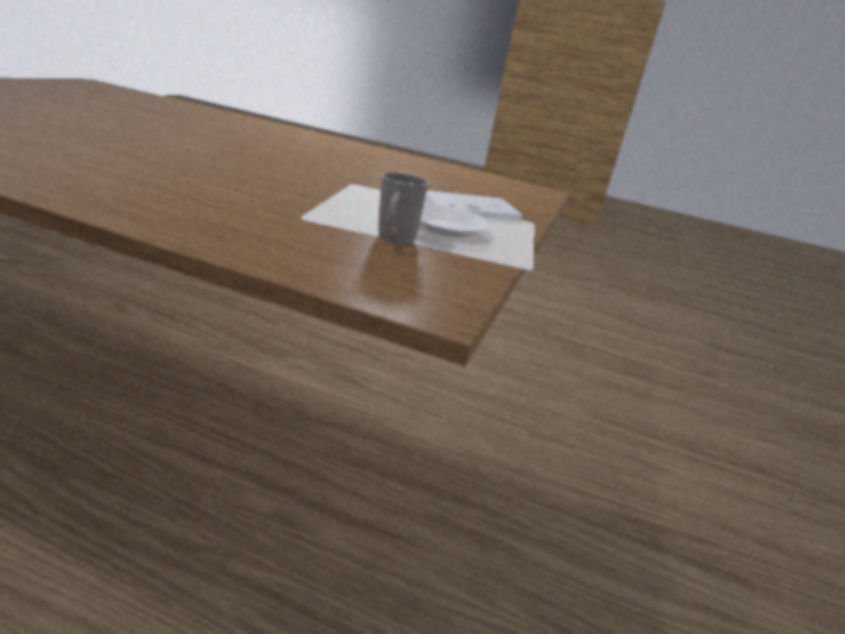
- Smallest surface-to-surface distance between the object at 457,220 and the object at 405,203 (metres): 0.02
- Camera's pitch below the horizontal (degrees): 26
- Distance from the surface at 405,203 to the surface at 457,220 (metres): 0.21
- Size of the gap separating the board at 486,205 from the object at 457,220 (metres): 0.02
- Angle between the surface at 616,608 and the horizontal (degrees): 0
